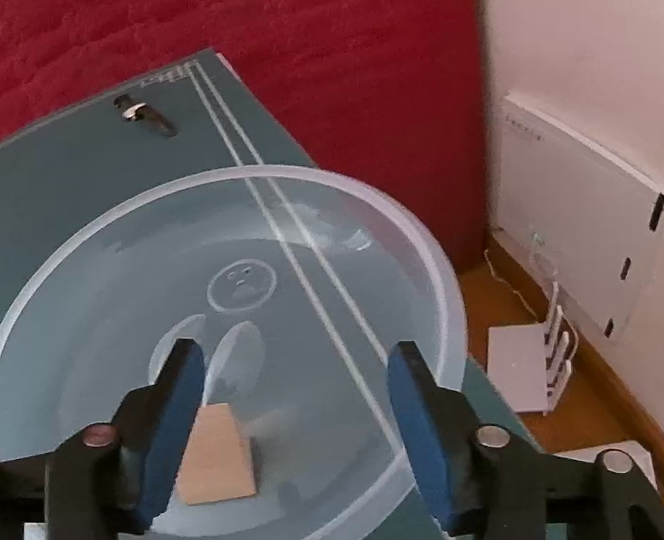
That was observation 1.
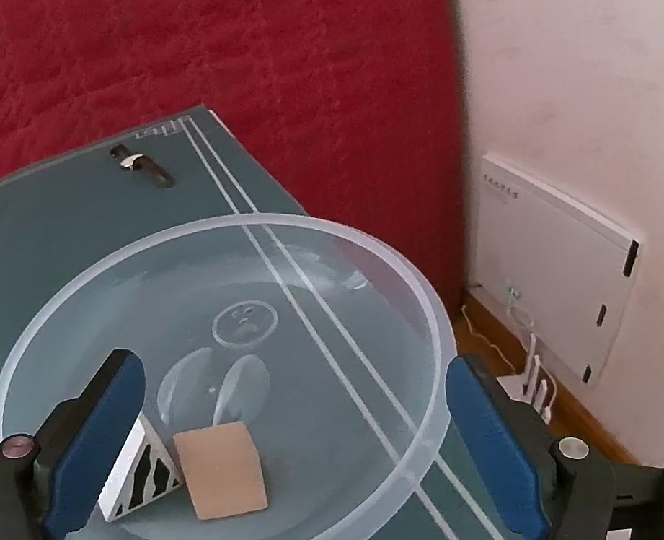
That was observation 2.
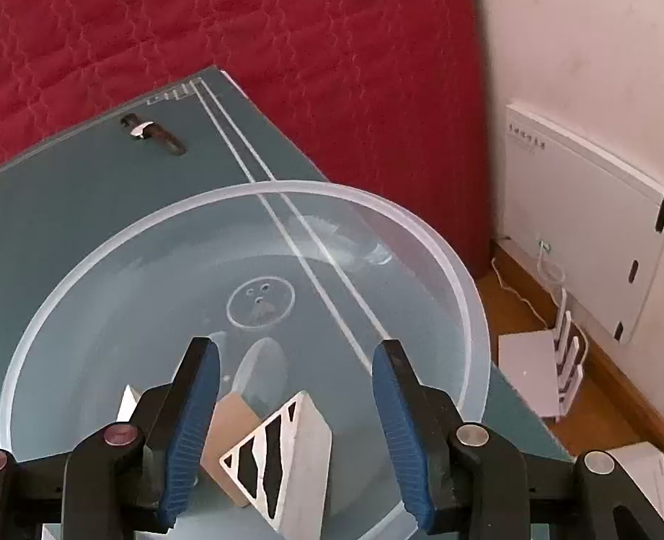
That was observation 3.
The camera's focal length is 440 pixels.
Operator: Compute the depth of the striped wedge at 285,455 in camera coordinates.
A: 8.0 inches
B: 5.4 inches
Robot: B
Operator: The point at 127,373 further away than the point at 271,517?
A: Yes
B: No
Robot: A
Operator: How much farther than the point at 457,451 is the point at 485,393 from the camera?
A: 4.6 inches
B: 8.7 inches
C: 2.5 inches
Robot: C
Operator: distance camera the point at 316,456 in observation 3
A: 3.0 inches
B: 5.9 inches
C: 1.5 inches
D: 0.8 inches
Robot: B
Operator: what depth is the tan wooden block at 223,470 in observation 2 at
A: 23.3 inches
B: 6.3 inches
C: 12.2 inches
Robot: B
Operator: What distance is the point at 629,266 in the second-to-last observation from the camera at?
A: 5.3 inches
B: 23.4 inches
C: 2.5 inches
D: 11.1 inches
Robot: B
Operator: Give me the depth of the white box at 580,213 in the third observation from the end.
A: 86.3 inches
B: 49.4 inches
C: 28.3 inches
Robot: C
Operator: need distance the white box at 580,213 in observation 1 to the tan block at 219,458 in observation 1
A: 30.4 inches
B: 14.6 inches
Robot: A
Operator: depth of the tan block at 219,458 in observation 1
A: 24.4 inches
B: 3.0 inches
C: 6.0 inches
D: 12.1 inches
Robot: C
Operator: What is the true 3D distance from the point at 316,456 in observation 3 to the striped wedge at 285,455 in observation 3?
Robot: 0.7 inches.
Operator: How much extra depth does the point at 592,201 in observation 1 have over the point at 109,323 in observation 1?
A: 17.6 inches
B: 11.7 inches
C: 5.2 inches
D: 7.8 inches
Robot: A
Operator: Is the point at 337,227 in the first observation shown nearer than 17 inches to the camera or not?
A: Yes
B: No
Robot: A
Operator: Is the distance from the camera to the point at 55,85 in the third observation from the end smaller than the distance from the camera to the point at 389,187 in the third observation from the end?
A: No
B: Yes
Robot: B
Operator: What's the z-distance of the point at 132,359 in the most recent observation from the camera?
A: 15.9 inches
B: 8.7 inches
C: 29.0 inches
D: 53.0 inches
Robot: B
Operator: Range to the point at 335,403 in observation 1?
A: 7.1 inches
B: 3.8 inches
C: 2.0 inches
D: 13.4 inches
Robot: A
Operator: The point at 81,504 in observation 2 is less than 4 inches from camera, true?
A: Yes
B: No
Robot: A
